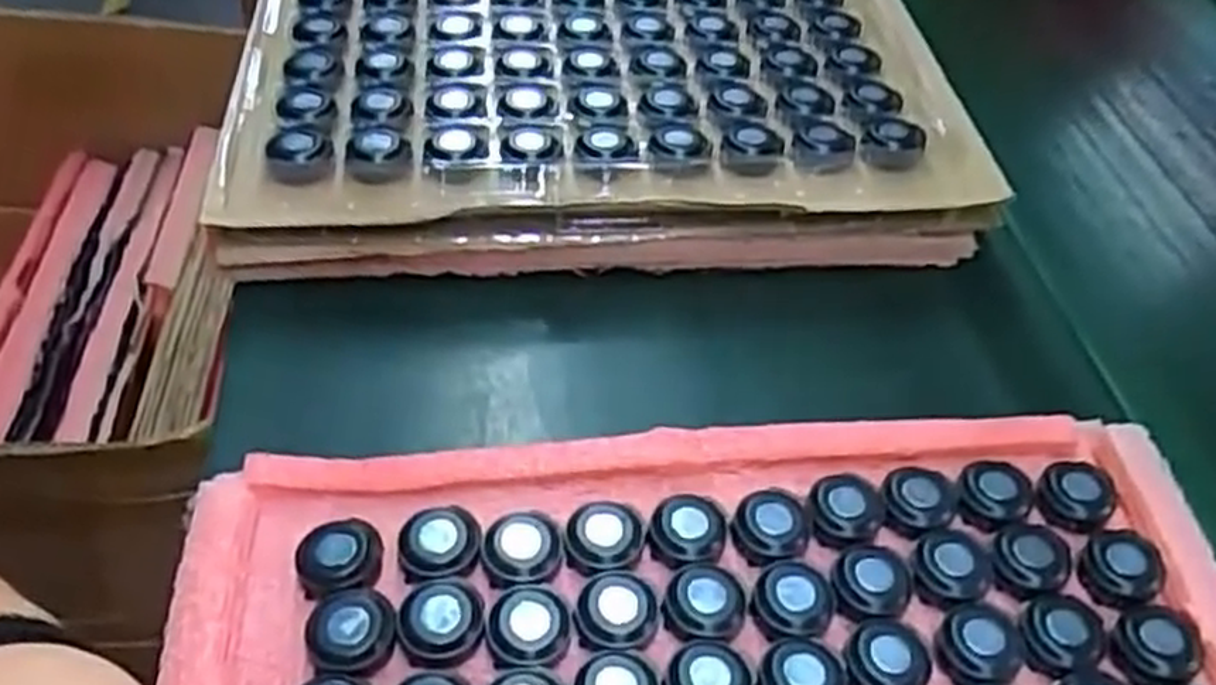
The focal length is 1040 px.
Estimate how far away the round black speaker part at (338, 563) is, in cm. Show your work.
Edge pixels: (294, 558), (382, 558)
True size ≈ 3.1 cm
Size in the image = 382 − 294 = 88 px
Depth = focal length × true size / size in the image = 1040 × 3.1 / 88 = 36.6 cm
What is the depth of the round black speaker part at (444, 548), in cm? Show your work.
Edge pixels: (398, 543), (479, 543)
True size ≈ 3.0 cm
Size in the image = 479 − 398 = 81 px
Depth = focal length × true size / size in the image = 1040 × 3.0 / 81 = 38.5 cm
